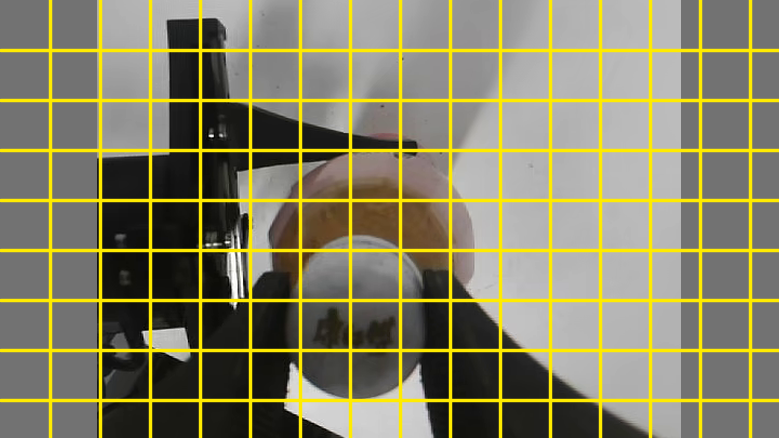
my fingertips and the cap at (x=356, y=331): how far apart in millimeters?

20

